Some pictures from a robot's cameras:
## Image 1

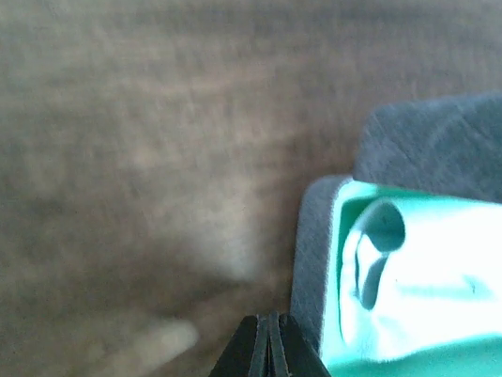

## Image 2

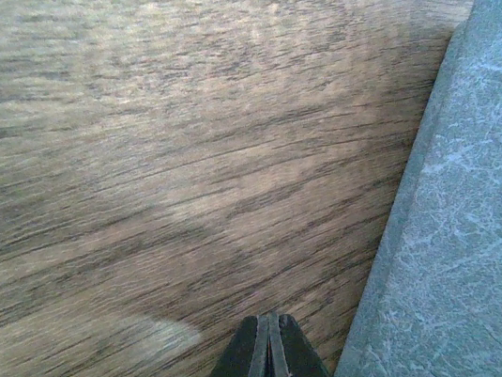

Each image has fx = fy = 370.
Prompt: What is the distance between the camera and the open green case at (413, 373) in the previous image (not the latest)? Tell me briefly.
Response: I'd estimate 11.2 cm.

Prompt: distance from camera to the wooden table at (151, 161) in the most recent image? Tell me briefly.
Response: 8.0 cm, roughly.

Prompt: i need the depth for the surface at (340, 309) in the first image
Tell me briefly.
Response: Depth: 10.2 cm.

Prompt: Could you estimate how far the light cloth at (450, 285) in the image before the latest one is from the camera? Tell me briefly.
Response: Estimated at 11.5 cm.

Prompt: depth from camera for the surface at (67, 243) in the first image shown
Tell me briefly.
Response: About 7.8 cm from the camera.

